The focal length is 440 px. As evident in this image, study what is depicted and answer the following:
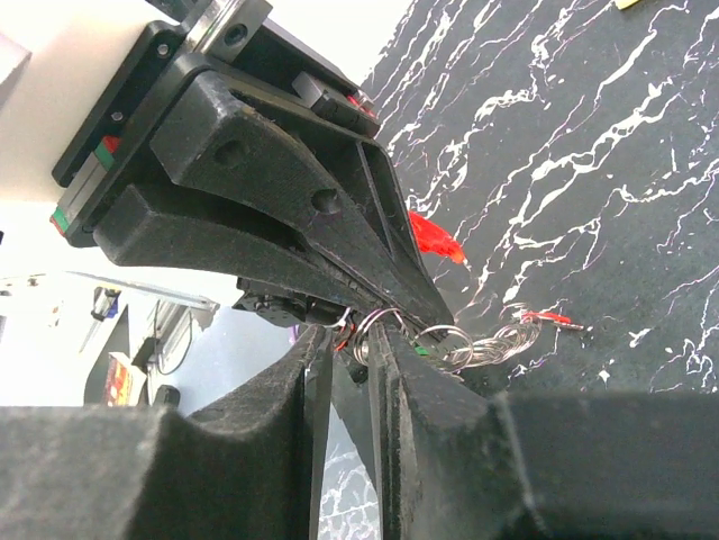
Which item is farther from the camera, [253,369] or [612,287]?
[253,369]

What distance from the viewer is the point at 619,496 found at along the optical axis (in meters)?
0.03

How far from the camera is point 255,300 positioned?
420 millimetres

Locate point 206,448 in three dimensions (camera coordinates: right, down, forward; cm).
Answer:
(-1.5, 1.7, 4.3)

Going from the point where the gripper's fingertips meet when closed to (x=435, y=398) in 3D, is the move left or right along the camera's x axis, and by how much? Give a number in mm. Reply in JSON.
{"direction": "right", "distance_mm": 22}

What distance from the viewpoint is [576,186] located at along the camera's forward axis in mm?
356

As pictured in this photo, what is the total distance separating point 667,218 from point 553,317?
0.335 feet

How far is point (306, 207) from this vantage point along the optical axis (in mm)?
125

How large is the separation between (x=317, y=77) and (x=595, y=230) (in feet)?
0.90

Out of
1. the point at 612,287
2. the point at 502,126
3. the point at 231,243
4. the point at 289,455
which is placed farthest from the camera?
the point at 502,126

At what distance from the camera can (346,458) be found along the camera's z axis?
0.46m

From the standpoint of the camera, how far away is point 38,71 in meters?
0.09

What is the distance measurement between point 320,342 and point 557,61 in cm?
39.6

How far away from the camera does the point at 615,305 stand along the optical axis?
31.1 cm

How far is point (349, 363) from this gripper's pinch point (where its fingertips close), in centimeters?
35.2

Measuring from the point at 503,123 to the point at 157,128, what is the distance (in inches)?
15.53

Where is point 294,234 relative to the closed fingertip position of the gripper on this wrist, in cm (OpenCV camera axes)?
(-1.2, -2.9, -1.1)

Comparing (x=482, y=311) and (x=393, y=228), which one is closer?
(x=393, y=228)

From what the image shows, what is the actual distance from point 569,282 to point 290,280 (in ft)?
0.88

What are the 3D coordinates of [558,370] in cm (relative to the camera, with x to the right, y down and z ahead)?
(14.8, 7.2, 32.8)

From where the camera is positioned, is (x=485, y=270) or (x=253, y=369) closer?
(x=485, y=270)

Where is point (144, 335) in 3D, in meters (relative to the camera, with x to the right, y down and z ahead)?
(-0.473, 0.135, 0.962)

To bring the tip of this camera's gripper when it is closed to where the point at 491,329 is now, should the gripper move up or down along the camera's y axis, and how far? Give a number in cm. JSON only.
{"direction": "down", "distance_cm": 3.0}

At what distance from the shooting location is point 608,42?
36.8 cm

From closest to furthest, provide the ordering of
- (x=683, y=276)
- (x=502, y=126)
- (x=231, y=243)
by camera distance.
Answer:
(x=231, y=243) < (x=683, y=276) < (x=502, y=126)

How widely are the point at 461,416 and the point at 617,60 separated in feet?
1.31

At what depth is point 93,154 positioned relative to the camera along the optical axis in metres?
0.10
